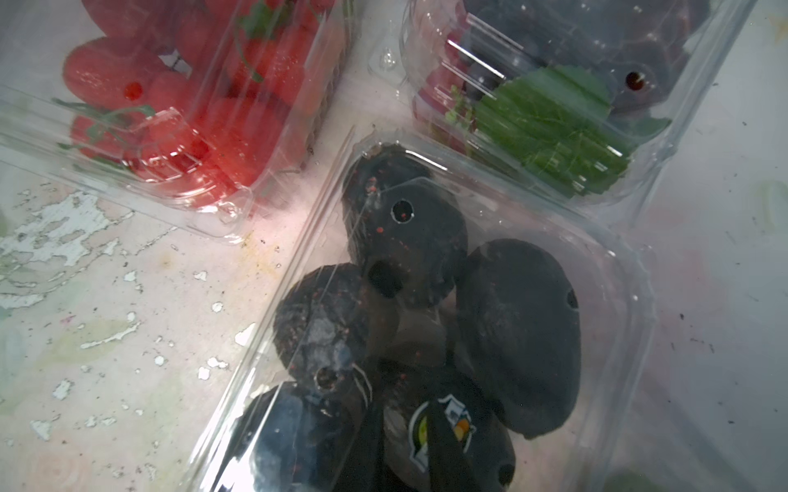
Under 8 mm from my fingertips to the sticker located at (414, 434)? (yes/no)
No
